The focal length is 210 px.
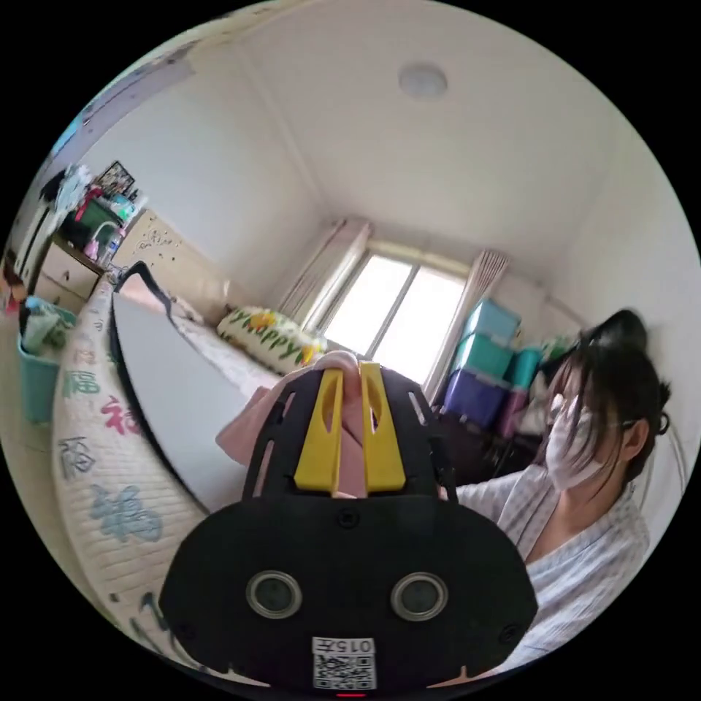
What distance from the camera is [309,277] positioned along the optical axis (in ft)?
8.485

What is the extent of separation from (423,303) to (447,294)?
0.360 metres

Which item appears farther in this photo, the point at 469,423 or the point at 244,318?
the point at 244,318

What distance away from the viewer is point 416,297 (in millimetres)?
2538

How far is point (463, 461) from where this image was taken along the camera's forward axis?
118.0 centimetres

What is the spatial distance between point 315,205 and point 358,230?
88.6 centimetres

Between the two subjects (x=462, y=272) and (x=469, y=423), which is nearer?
(x=469, y=423)

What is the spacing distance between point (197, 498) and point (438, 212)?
310.7 centimetres

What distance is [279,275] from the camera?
2.812m

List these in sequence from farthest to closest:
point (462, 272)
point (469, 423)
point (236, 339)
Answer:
1. point (462, 272)
2. point (236, 339)
3. point (469, 423)

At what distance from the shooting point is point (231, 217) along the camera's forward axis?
178.9 centimetres

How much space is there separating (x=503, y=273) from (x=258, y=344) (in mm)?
2992

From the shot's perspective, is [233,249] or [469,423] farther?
[233,249]

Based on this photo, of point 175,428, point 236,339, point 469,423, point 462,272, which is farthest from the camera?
point 462,272

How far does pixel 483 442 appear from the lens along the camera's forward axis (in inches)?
46.80

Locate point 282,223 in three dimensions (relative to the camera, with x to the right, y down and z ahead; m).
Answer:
(-0.988, -1.878, 2.444)

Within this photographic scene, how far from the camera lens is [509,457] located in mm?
1092

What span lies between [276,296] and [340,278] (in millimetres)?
936

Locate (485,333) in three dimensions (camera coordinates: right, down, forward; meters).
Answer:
(1.054, -0.186, 1.425)

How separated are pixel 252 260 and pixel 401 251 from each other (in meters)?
2.073

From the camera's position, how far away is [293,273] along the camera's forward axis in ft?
8.945

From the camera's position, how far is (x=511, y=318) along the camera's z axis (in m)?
1.444

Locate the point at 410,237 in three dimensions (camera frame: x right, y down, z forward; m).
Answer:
(0.874, -1.791, 2.713)
